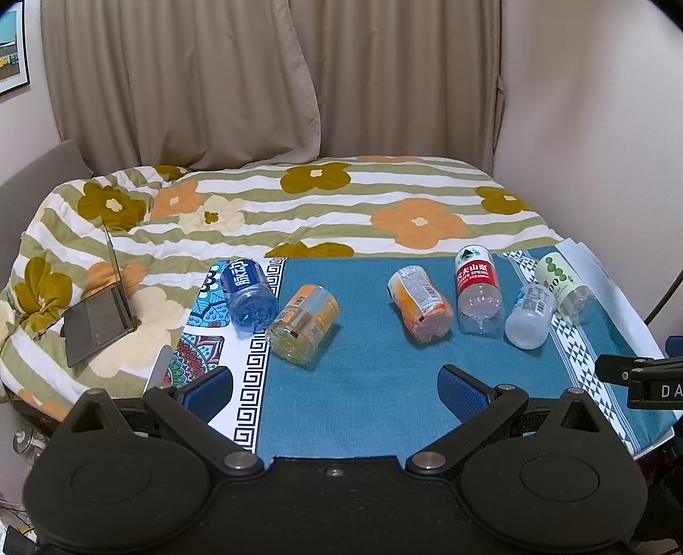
Operator: Where in the image do you see a teal tablecloth, and how far from the camera (in centimeters)? If it isn't there, say skip.
Robot: (363, 342), 39 cm
Operator: Compare the depth of the surface at (546, 404) and the surface at (368, 251); which is closer to the camera?
Robot: surface at (546, 404)
Operator: depth of the open laptop
Report lengths in centimeters. Roughly is fine. Just the number. If it isn't there, say skip.
Robot: 68
Operator: If I'm looking through this camera, how far away is the flowered quilt at (299, 205)? Report lengths in centimeters. Roughly is fine. Just the number. If it isn't there, say skip.
Robot: 102
